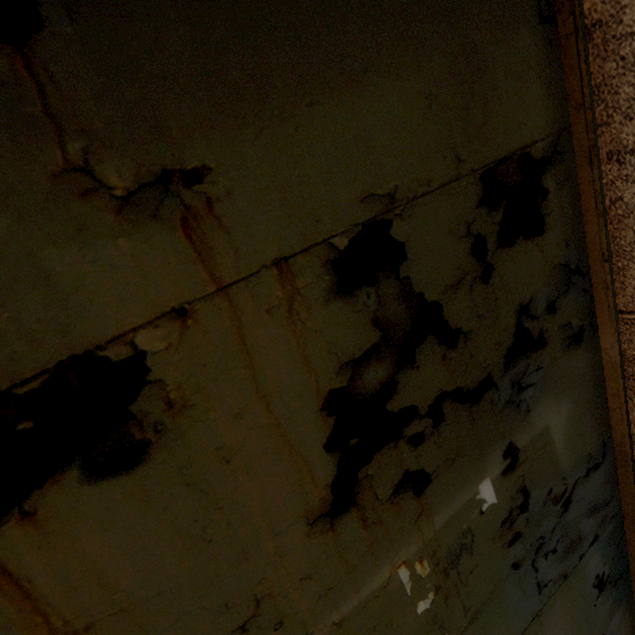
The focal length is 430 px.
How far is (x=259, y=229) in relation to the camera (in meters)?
0.89

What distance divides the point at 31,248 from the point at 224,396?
41 cm

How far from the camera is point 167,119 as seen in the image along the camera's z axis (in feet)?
2.61

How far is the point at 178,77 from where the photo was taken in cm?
80

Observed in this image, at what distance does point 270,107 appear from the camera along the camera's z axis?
885 millimetres

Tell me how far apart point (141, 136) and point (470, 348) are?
958 millimetres

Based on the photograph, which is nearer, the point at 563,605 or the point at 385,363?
the point at 385,363

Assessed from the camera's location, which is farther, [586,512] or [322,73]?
[586,512]

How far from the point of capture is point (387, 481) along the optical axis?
1.12 metres

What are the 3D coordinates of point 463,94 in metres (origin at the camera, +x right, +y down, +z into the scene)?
(0.38, -0.57, 1.14)

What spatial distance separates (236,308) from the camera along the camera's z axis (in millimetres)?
878

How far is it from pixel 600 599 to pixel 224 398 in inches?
81.5

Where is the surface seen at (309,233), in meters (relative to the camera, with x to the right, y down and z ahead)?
(-0.01, -0.18, 0.95)

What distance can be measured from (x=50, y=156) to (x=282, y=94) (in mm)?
433

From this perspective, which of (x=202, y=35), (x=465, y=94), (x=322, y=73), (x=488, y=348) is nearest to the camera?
(x=202, y=35)

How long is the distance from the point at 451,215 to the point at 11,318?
0.98 metres

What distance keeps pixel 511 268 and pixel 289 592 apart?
108 centimetres

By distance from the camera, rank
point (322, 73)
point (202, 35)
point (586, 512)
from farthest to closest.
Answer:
point (586, 512) > point (322, 73) > point (202, 35)

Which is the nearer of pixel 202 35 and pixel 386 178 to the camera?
pixel 202 35

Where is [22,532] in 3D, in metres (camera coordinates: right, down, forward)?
(-0.49, 0.36, 0.72)

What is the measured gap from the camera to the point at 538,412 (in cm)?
143

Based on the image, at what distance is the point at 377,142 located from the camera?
1016 millimetres

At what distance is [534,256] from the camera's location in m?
1.34
